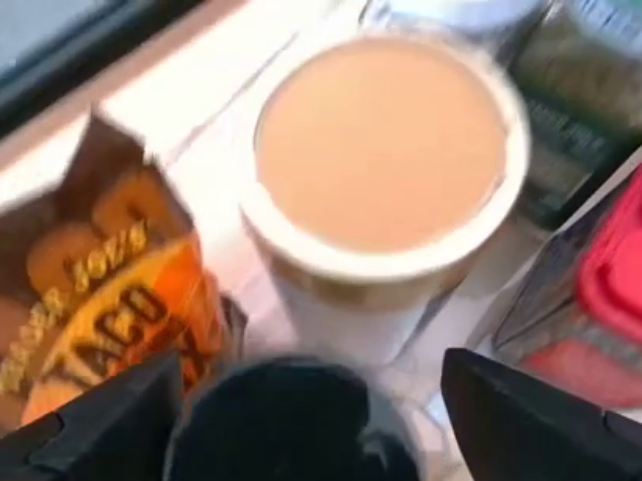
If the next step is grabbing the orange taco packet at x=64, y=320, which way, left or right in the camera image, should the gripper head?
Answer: left
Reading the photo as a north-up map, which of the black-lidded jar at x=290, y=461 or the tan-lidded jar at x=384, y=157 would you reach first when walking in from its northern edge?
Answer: the tan-lidded jar
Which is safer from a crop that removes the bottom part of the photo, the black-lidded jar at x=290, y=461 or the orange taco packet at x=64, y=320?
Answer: the orange taco packet
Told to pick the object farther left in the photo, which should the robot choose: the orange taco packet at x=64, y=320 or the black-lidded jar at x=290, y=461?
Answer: the orange taco packet
